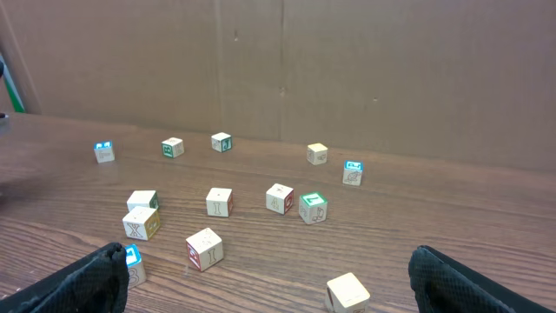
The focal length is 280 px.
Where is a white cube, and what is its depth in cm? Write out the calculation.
Pixel: (205, 249)
Endpoints: (189, 258), (220, 239)
Size in the image = sqrt((220 - 189)**2 + (258 - 239)**2) = 36 px
Actual size ~ 4.1 cm
Distance = focal length * actual size / size in the image = 280 * 4.1 / 36 = 31.9 cm
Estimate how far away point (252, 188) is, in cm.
47.0
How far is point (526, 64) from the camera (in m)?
0.464
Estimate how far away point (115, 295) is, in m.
0.088
